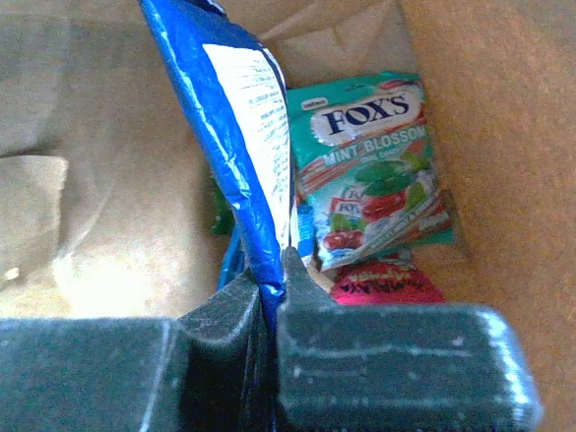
The distance between the lens and the red packet seen at (385, 281) is 33.2 cm.
The blue foil packet seen at (229, 120) has a depth from the camera of 9.1 cm.
Between the teal mint packet seen at (371, 168) and the spot at (23, 6), the greater distance from the camera belongs to the teal mint packet seen at (371, 168).
Weighing the spot at (321, 12) against the spot at (129, 268) for camera distance, the nearer is the spot at (129, 268).
From where the picture was taken, the spot at (469, 208) is about 33.1 cm away.
The distance from the camera to the spot at (308, 256) is 32.8 cm.
